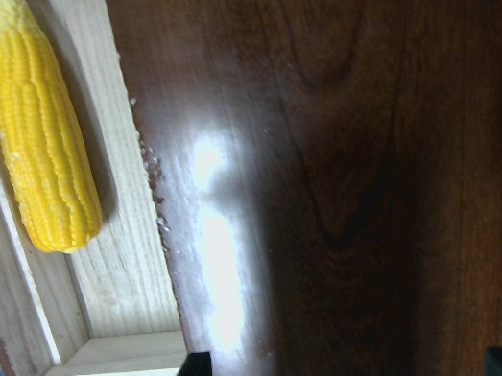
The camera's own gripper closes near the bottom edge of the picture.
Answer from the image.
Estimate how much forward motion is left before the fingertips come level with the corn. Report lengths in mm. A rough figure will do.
approx. 139 mm
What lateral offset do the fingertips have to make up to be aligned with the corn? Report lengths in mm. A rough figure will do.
188 mm to the left
